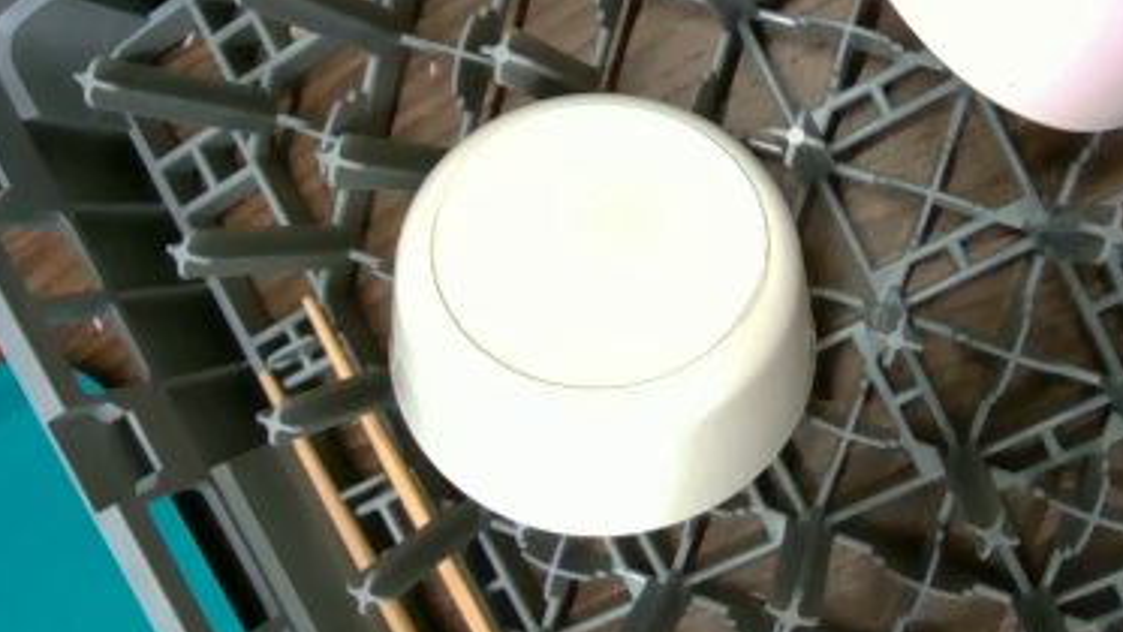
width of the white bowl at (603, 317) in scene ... 10 cm
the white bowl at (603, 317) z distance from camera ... 22 cm
